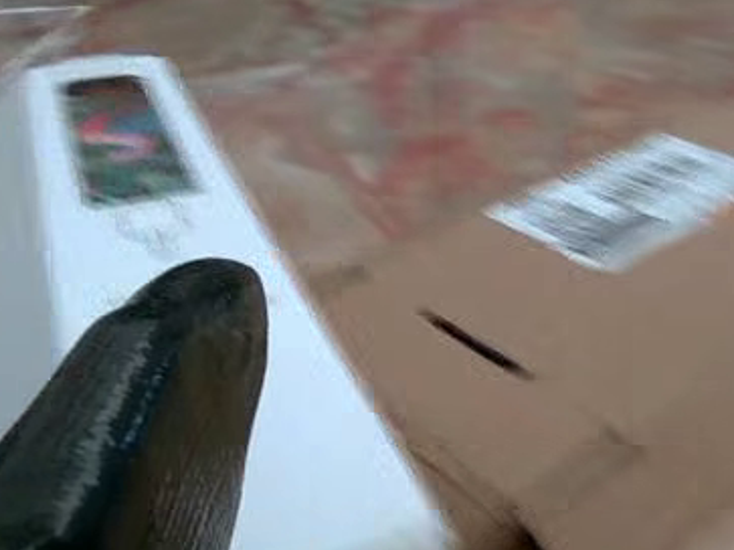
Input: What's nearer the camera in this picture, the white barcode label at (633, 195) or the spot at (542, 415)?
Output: spot at (542, 415)
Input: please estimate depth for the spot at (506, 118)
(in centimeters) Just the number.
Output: 40.5
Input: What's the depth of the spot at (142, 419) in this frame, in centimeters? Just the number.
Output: 6.5
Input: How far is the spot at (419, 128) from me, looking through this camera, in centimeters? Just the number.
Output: 40.9
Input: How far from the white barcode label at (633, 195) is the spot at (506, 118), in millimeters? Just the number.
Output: 131
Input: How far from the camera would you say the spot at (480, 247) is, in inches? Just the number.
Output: 10.6
